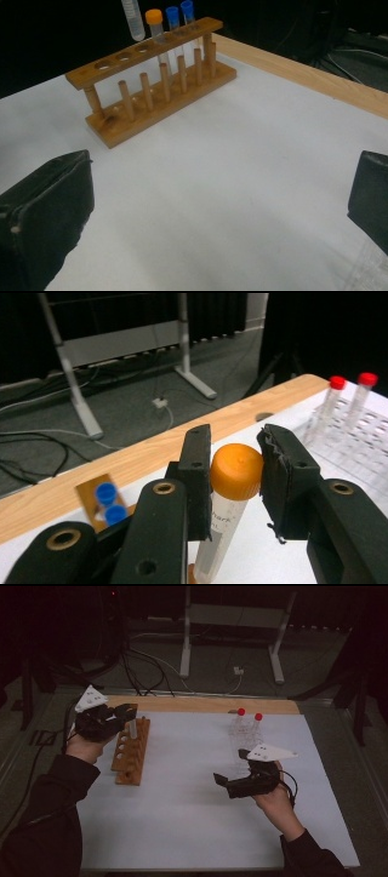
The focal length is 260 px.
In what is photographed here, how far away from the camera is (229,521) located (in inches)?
4.43

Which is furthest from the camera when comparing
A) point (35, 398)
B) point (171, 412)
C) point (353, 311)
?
point (35, 398)

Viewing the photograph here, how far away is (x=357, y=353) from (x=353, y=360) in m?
0.039

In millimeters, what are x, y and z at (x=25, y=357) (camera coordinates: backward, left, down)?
(-1814, 1115, -534)

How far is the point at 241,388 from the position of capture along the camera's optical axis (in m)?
1.792

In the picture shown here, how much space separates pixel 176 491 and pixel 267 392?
1.906ft

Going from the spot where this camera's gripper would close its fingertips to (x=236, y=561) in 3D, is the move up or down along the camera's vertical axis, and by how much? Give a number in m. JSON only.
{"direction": "down", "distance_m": 0.132}

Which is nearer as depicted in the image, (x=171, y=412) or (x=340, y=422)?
(x=340, y=422)

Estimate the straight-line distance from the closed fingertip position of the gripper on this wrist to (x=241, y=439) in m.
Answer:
0.348

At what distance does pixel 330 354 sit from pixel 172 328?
992 millimetres

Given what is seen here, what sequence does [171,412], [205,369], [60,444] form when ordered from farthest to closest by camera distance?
[205,369] > [171,412] > [60,444]

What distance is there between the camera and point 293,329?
140.7 cm

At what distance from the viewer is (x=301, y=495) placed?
0.073 m

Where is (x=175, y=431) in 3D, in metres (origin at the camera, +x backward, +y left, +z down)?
(-0.507, 0.035, -0.013)

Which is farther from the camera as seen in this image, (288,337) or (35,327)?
(35,327)

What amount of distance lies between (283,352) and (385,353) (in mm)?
562

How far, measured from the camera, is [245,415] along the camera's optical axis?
1.789ft

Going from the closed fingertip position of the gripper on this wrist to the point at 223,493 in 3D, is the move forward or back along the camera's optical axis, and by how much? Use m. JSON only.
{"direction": "back", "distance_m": 0.019}

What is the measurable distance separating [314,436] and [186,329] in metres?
1.498

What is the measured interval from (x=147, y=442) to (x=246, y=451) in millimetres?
402

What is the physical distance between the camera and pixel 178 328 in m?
1.762

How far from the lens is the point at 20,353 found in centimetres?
178.1

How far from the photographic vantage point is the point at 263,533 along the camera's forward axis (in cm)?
31.9

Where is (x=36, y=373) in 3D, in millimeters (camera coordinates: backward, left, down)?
(-1900, 1087, -451)

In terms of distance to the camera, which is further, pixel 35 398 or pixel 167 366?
pixel 167 366

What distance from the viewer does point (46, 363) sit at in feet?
6.242

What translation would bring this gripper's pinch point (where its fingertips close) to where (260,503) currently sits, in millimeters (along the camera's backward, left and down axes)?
(-240, -73, 81)
